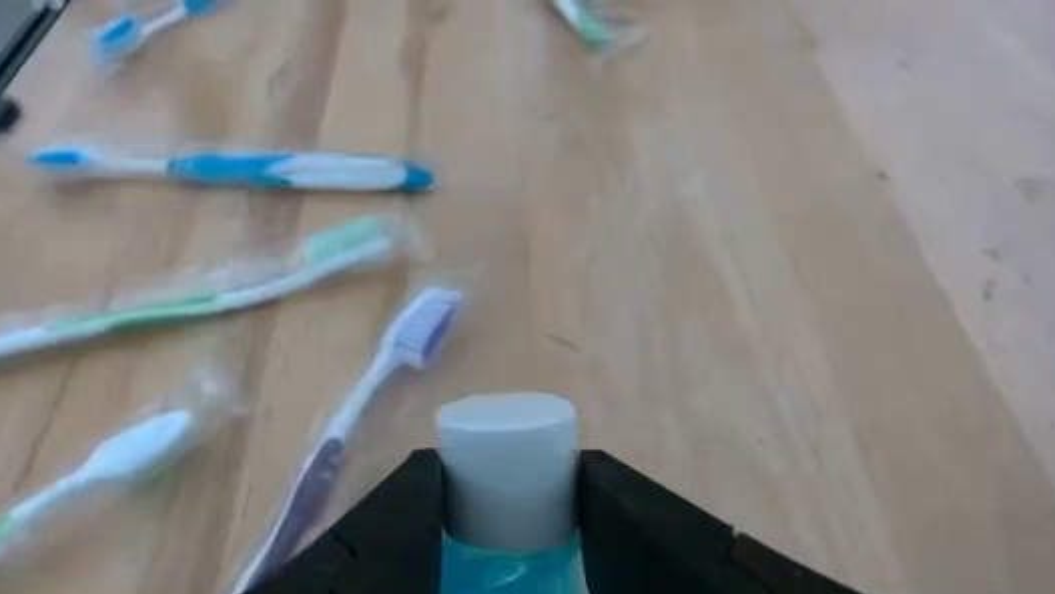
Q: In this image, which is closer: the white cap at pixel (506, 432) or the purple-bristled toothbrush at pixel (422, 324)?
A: The nearer one is the white cap.
